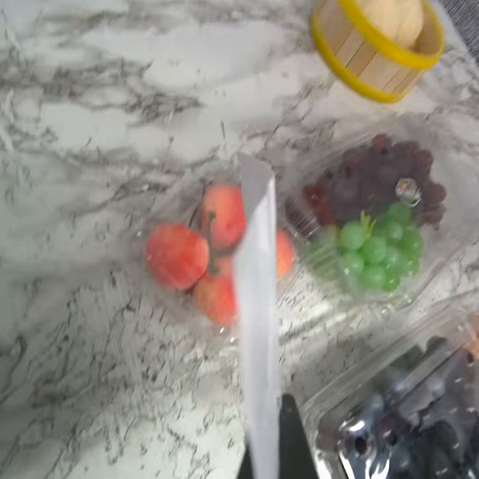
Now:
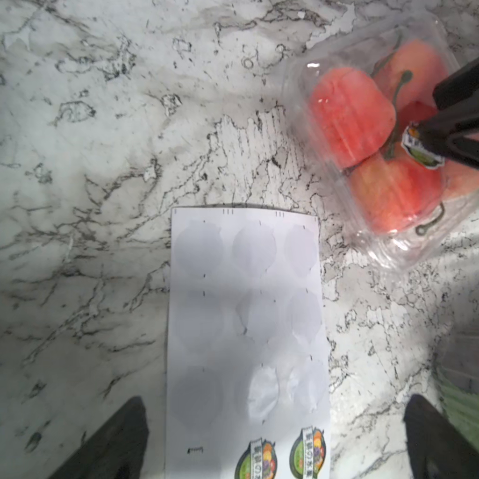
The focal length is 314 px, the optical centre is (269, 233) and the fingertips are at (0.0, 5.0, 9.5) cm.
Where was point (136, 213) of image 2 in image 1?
[4, 386]
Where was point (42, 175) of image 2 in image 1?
out of view
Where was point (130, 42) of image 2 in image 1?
out of view
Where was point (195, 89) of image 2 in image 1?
[54, 269]
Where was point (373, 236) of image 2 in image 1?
[221, 343]
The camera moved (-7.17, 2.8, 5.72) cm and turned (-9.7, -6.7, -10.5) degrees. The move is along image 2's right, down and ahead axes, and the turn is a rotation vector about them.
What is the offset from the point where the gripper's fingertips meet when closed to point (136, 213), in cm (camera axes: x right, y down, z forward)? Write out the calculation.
In image 1: (4, 386)
Lens distortion: small
With the camera's turn undone = (4, 386) rotated by (9.7, 6.7, 10.5) degrees = (57, 275)
Shift in x = 57 - 136 = -79 px
Pixels from centre = 57 - 269 = -212 px
Depth = (focal length * move right - pixels from centre * move ahead) / shift = (314 * (-7.17) - (-212) * 5.72) / (-79) = (-2251.38 - (-1212.64)) / (-79) = -1038.74 / (-79) = 13.1 cm
Right of the camera = (x - centre x) * depth / focal length = (136 - 269) * 13.1 / 314 = -5.5 cm
Down from the camera = (y - centre y) * depth / focal length = (213 - 233) * 13.1 / 314 = -0.8 cm
Offset = (right, down, depth) - fingertips = (-5.5, -0.8, 13.1) - (0.0, 5.0, 9.5) = (-5.5, -5.8, 3.6) cm
Between the fingers? no
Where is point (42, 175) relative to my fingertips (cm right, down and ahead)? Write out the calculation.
In image 1: out of view, so can't triangulate
Depth: about 12.0 cm
Right of the camera: about -8.8 cm
Down from the camera: about -2.1 cm
Offset = (right, down, depth) - fingertips = (-8.8, -2.1, 12.0) - (0.0, 5.0, 9.5) = (-8.8, -7.1, 2.5) cm
Between the fingers? no
